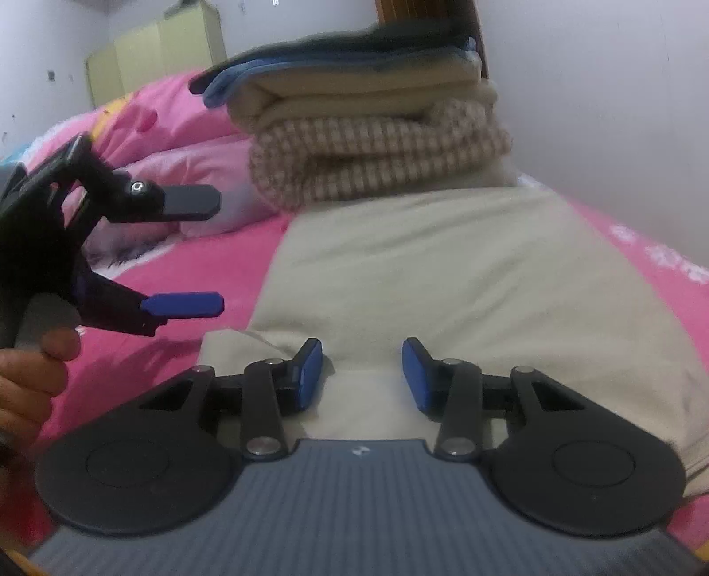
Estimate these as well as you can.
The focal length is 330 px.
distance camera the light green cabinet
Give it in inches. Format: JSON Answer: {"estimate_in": 63.1}
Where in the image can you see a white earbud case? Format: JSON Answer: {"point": null}
